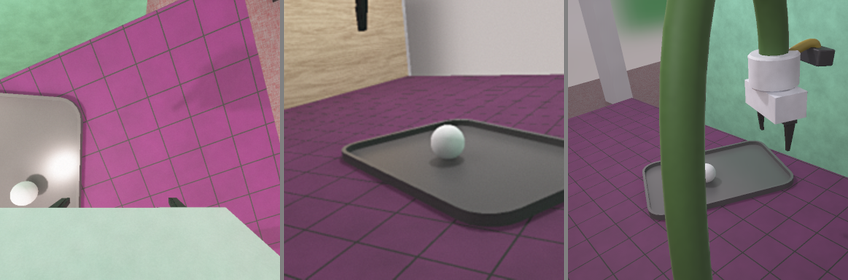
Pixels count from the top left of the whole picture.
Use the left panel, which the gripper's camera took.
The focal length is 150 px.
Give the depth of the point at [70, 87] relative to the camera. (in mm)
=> 265 millimeters
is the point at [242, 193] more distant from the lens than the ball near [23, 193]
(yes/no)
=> yes
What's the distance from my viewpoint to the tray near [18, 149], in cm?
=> 27.5 centimeters
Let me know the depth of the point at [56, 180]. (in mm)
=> 287 millimeters
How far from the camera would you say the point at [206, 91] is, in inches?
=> 10.8 inches
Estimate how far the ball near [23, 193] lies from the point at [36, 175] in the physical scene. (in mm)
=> 42 millimeters
